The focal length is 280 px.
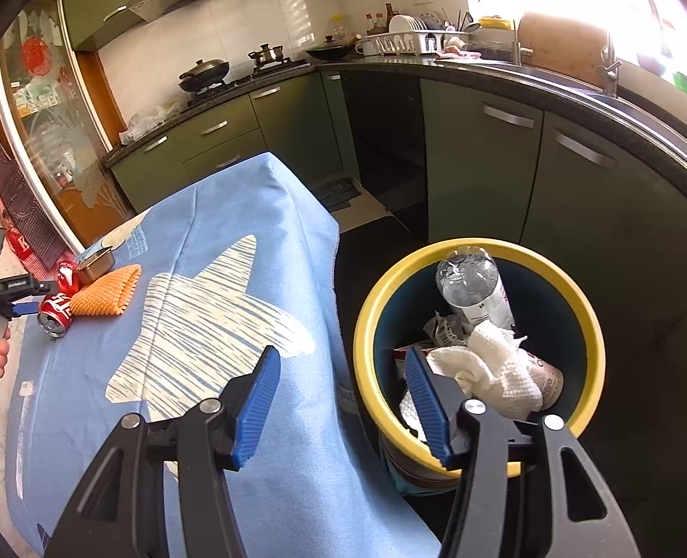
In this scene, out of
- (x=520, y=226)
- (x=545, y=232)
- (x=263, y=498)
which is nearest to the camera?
(x=263, y=498)

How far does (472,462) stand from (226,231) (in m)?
0.303

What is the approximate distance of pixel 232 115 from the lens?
118.9 centimetres

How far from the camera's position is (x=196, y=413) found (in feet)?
0.220

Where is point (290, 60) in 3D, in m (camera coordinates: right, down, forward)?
(-0.303, -1.267, 1.242)

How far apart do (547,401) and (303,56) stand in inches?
74.87

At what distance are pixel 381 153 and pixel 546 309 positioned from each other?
0.994 meters

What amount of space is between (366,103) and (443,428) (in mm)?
1151

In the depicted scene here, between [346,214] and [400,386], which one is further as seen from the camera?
[346,214]

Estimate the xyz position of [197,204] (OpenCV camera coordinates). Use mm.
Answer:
(-200, -103, 340)

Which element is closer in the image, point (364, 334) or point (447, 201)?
point (364, 334)

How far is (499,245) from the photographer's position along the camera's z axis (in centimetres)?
25.8

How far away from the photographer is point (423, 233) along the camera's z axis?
1070 millimetres

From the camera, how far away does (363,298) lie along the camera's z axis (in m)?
1.068

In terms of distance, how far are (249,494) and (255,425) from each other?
85 millimetres

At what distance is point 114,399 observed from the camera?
0.168 meters

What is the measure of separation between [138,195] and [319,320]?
1.587 metres

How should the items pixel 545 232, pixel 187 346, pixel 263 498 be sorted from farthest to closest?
1. pixel 545 232
2. pixel 187 346
3. pixel 263 498

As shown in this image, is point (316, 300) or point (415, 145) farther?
point (415, 145)

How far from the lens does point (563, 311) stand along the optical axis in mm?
214

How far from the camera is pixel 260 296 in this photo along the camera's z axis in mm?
215

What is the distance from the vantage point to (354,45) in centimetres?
112.4

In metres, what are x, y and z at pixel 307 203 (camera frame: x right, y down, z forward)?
(-0.049, -0.104, 0.376)
